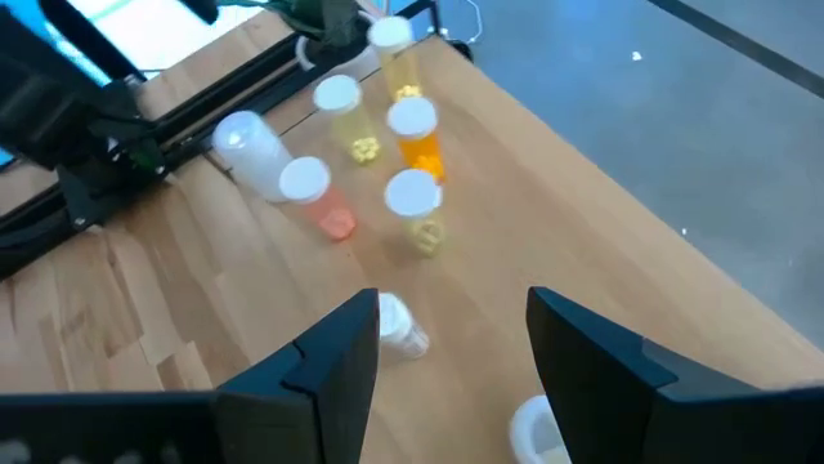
How far left or right should I steer the arm to line up with the pink bottle, in inches? Use signs: + is right.
-2.8
How deep is the pink bottle relative to the fingertips, in the gripper's pointing direction, in inches?
4.7
